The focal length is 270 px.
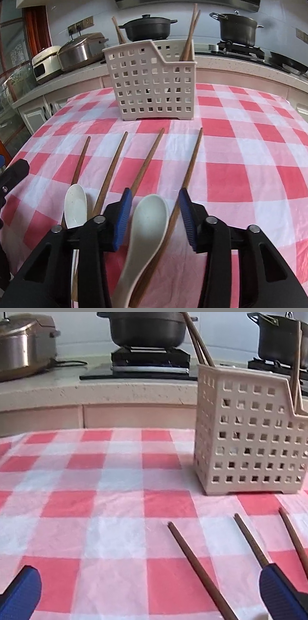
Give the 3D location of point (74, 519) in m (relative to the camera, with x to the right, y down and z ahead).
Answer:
(-0.083, 0.054, 0.265)

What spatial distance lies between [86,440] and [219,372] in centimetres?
29.7

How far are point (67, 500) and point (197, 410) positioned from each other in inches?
7.68

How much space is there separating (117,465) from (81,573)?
20.8 centimetres

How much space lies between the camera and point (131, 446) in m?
0.46

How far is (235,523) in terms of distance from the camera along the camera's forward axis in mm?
267

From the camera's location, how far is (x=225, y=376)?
253mm

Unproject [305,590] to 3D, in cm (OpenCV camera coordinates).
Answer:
(12.8, 10.1, 18.0)

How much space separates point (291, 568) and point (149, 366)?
0.62m

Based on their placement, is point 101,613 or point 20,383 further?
point 20,383

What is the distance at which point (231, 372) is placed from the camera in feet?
0.82

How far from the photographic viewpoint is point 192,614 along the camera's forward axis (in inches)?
6.55

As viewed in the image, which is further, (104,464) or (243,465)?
(104,464)

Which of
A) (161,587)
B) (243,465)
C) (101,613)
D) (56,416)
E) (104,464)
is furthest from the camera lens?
(56,416)

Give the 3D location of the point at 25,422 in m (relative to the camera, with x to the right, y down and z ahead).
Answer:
(-0.271, -0.098, 0.518)

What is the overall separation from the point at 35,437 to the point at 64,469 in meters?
0.19

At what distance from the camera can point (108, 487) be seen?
0.33 m

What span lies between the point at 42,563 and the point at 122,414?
0.38 metres

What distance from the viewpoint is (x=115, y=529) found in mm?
254

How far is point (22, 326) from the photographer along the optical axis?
2.031ft

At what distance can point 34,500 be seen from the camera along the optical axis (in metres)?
0.29

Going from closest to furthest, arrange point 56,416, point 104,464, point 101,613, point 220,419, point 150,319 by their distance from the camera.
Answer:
point 101,613, point 220,419, point 104,464, point 56,416, point 150,319

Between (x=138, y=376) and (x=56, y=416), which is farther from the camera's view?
(x=138, y=376)
